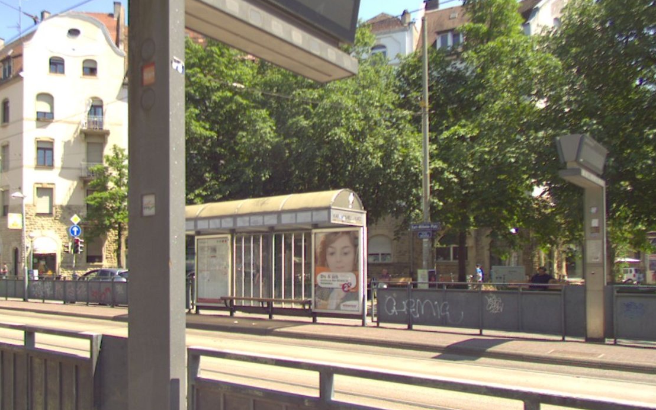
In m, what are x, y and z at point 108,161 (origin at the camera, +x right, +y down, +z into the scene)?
(-15.05, -3.00, 39.00)

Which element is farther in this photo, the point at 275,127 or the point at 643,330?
the point at 275,127

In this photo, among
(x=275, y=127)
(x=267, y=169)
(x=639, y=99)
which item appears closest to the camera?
(x=639, y=99)

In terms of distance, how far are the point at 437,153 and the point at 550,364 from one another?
16.6m

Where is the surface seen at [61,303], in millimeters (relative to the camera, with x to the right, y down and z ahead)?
(-9356, 3323, 19489)

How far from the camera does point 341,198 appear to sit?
13292 millimetres

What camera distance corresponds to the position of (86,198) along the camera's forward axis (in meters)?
42.5

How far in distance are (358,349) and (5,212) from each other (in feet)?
134

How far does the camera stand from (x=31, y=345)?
402 inches

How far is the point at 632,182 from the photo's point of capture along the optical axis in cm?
1994

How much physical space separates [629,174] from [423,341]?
10.5 m

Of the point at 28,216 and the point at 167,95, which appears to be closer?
the point at 167,95

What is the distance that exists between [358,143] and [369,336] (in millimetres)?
14239

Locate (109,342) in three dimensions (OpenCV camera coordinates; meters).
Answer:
(-4.22, 2.58, 10.80)

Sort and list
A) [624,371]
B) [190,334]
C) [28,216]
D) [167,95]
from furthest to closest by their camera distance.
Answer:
[28,216]
[190,334]
[624,371]
[167,95]

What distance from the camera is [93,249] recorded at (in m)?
42.3

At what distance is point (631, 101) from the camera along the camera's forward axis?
65.2 feet

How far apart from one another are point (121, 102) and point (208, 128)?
2632cm

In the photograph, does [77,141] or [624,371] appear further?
[77,141]

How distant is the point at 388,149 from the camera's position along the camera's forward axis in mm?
22785

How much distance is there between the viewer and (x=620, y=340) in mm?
10548

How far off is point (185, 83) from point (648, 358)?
8421 mm

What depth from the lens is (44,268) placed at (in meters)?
41.0
